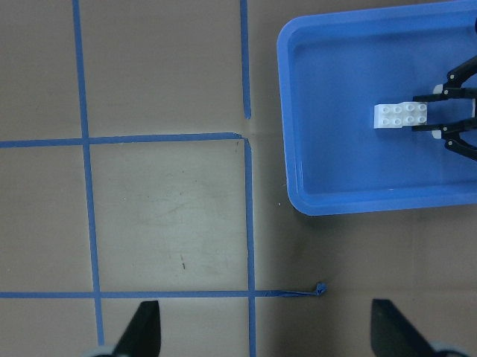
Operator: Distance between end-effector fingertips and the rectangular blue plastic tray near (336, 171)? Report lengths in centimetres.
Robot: 36.7 cm
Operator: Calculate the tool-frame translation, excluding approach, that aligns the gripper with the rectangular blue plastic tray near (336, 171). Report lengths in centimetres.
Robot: right 12.3 cm, up 3.1 cm
